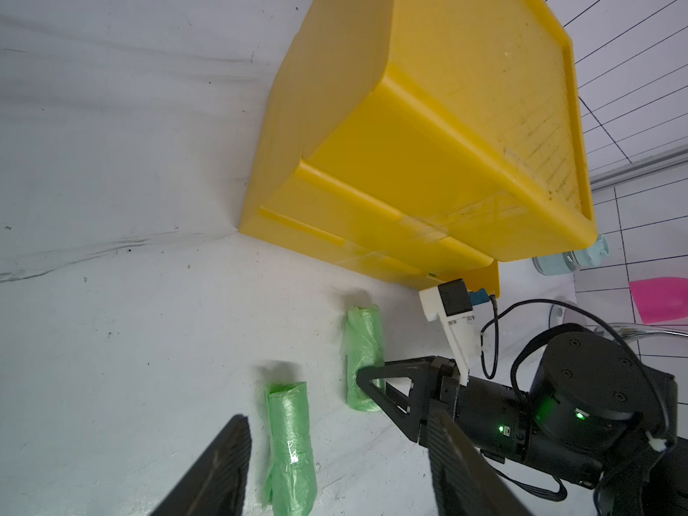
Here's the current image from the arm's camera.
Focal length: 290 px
What's the camera's distance to pixel column 191, row 93?
Answer: 28.6 cm
am i right that pixel column 343, row 288 is further from camera than pixel column 39, row 234
Yes or no?
Answer: yes
How far is pixel column 258, row 480 from where the picture was taken?
Answer: 26.2 cm
I'd like the distance from the camera to pixel column 329, row 490.
Answer: 30.0 cm
For this image, determine the depth of pixel column 74, row 487.
Answer: 19.4 cm
